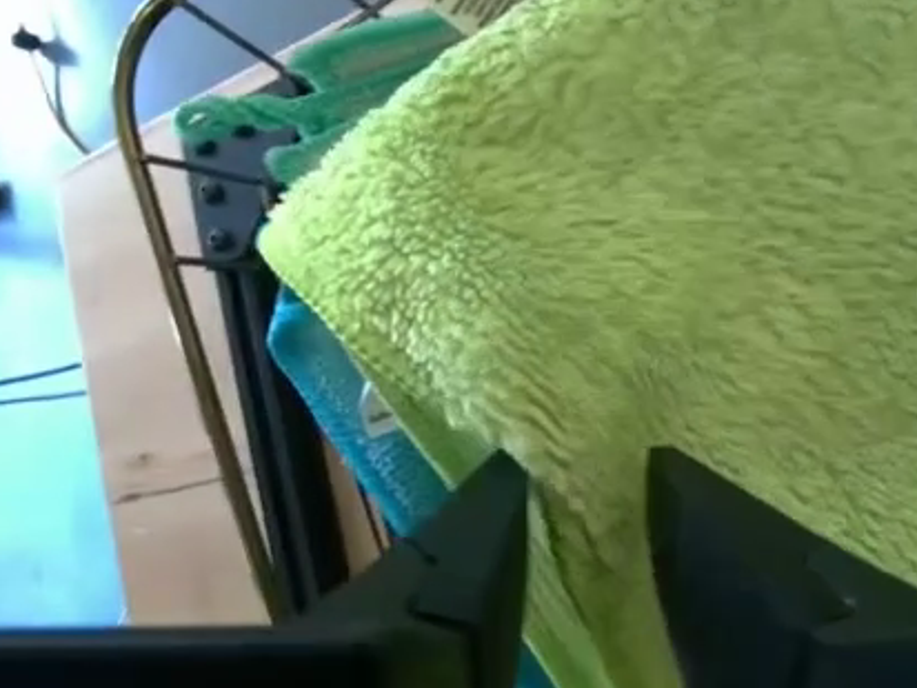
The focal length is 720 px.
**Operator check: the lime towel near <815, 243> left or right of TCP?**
right

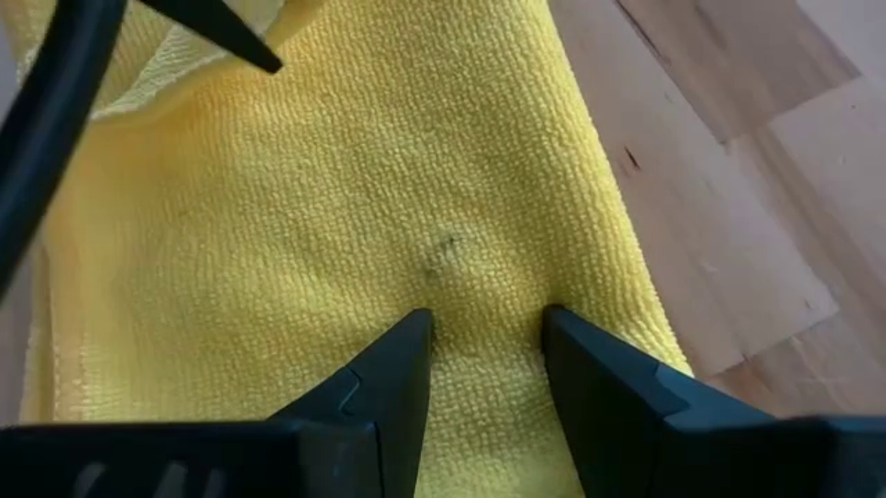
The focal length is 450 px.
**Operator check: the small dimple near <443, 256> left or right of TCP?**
left

